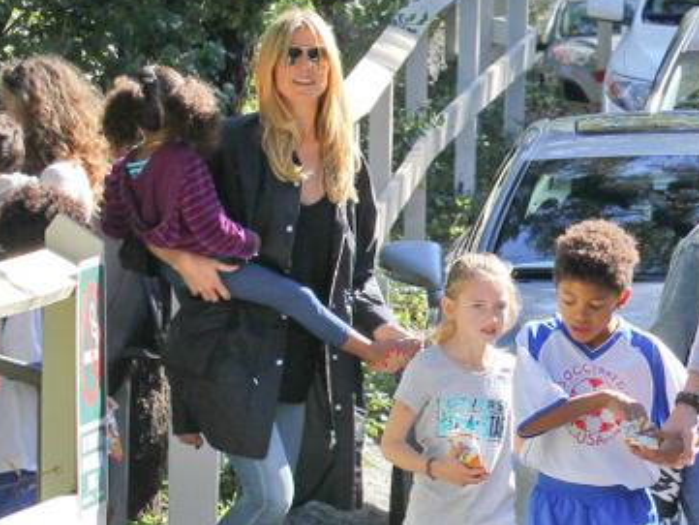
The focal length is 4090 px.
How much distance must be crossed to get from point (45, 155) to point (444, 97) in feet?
42.4

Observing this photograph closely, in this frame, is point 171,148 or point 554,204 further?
point 554,204

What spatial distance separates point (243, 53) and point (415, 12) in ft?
2.90

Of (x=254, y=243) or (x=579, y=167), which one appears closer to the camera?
(x=254, y=243)

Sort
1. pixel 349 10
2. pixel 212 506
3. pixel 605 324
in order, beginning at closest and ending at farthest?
pixel 605 324 → pixel 212 506 → pixel 349 10

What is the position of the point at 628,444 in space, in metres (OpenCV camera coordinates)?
(0.65, 0.42, 9.49)

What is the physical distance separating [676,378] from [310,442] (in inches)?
64.4

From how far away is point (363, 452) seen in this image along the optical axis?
53.7ft

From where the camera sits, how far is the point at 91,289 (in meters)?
10.5

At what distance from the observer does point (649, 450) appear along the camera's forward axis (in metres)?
9.39

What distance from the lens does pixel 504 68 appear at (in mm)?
24694

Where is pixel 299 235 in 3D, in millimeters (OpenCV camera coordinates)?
(-134, -72, 10857)

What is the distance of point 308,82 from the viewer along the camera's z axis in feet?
35.0

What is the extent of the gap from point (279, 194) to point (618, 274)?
1.45 meters

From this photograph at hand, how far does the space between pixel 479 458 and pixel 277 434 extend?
3.40ft

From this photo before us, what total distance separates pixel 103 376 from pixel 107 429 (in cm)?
20

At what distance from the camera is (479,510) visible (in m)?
10.2

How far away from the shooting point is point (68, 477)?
10.3 m

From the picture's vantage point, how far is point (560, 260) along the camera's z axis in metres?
9.65

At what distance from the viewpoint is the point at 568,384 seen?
962 cm

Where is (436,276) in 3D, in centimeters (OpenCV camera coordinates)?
(28, 4, 1329)

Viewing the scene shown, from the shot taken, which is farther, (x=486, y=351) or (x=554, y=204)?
(x=554, y=204)

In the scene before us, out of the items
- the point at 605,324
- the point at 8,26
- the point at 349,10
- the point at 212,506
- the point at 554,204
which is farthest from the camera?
the point at 349,10
